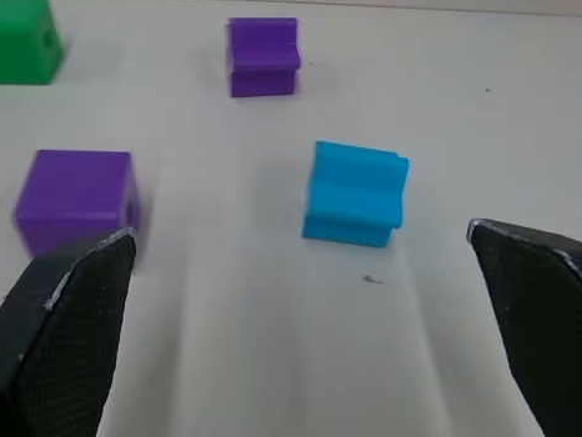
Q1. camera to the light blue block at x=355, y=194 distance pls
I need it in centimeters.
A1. 16.3cm, roughly.

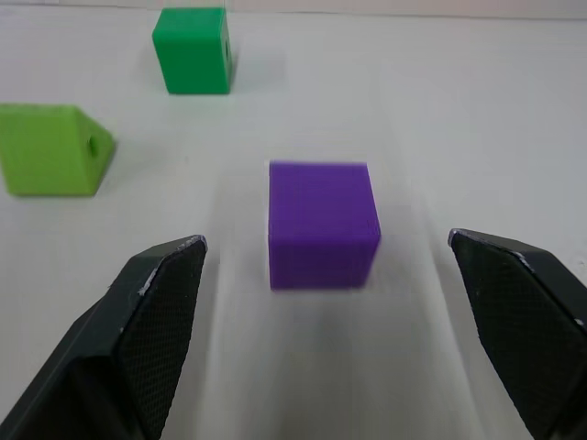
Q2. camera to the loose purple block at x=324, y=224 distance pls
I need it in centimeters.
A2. 9.0cm, roughly.

